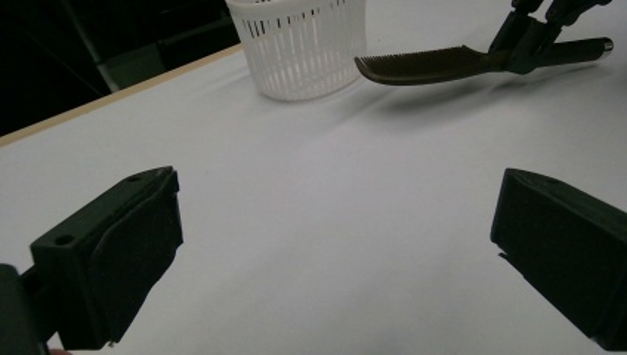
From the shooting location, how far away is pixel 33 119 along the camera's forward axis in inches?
53.64

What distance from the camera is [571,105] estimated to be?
0.256m

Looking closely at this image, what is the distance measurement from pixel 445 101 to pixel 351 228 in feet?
0.551

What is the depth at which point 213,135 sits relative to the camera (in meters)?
0.295

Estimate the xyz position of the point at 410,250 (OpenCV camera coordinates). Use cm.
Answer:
(5.2, 4.0, 17.4)

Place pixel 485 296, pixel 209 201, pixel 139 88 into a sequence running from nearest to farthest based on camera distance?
1. pixel 485 296
2. pixel 209 201
3. pixel 139 88

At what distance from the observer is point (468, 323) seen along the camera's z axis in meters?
0.141

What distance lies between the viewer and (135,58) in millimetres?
1468

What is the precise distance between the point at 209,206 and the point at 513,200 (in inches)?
7.35

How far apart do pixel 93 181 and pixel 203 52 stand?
1102mm

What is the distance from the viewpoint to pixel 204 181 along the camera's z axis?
245 mm

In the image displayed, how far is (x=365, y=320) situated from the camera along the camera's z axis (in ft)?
0.486

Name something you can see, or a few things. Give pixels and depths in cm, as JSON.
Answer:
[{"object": "basket", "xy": [300, 45], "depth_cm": 28.5}]

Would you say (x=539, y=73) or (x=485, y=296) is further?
(x=539, y=73)

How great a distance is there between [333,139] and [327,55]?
0.086 meters

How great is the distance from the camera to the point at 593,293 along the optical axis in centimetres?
6.6

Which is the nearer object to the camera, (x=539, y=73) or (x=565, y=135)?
(x=565, y=135)

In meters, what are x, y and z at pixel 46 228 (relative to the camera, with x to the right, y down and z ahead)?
(-0.190, 0.036, 0.226)
